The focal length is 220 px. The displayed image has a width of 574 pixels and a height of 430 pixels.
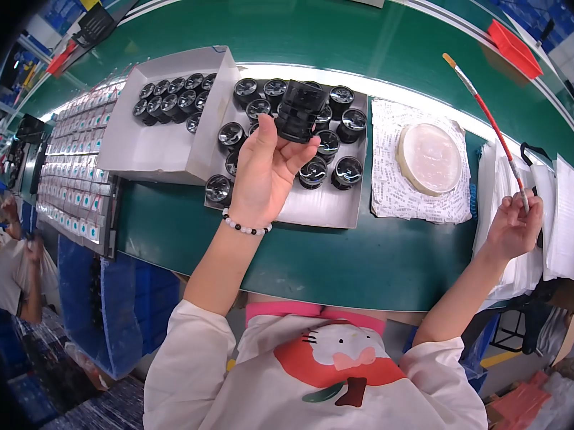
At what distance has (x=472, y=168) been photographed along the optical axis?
0.959 feet

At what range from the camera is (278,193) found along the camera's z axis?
0.22 metres

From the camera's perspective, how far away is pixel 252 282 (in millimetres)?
308

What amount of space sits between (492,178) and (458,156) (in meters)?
0.07

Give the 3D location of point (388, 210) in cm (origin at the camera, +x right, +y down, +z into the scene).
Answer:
(14.7, -0.7, 29.8)

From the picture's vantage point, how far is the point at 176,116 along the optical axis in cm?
31.9

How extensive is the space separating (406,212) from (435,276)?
0.12m

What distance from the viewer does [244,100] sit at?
29.3 cm

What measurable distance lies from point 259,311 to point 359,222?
0.34 m

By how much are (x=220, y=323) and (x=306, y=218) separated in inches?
7.48

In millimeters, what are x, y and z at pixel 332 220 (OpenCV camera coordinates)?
(62, 8, 300)

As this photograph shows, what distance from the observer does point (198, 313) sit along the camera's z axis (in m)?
0.25

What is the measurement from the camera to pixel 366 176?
12.16 inches

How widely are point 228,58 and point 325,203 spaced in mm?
263

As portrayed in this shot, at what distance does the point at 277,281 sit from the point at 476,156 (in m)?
0.43

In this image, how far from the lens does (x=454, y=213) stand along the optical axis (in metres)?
0.29

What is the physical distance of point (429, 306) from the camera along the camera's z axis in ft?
0.94

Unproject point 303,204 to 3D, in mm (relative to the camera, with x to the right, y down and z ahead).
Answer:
(22, -15, 306)
